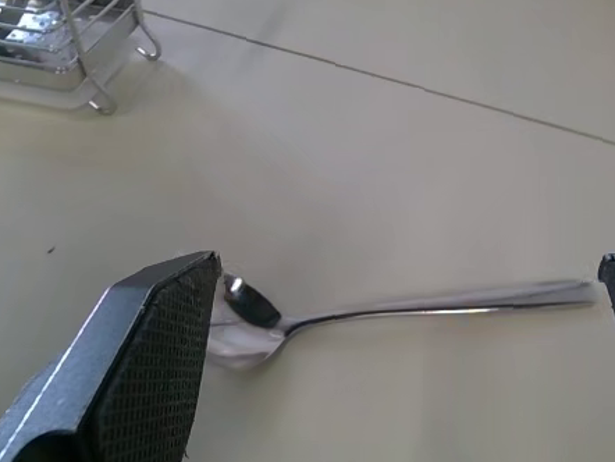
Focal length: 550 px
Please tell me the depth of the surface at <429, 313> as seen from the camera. Estimated at 8.4 inches.
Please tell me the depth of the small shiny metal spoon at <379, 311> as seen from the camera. Estimated at 8.5 inches.
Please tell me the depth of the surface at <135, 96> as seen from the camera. Estimated at 12.3 inches.
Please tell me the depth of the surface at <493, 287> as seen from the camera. Estimated at 8.7 inches.
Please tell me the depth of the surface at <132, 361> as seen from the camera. Estimated at 2.6 inches.
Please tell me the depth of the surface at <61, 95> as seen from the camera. Estimated at 12.1 inches.
